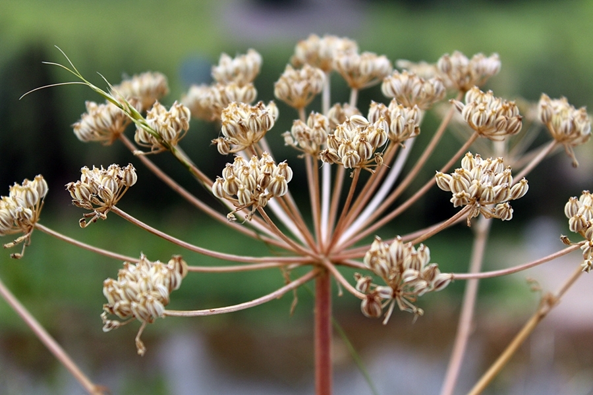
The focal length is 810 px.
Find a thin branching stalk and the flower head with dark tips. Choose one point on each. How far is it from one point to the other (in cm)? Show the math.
Thin branching stalk: at (204, 249), depth ≈ 16.0 cm
Flower head with dark tips: at (483, 187), depth ≈ 15.0 cm
Difference across the image ≈ 5.4 cm
Depth difference = 16.0 - 15.0 = 1.0 cm
Distance = √(difference across the image² + depth difference²) = √(5.4² + 1.0²) = 5.5 cm
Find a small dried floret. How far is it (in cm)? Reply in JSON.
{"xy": [141, 292], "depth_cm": 14.2}
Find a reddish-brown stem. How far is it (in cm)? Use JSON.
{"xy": [409, 200], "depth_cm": 17.7}
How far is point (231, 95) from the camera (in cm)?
18.7
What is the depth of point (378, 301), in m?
0.141
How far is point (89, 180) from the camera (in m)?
0.153
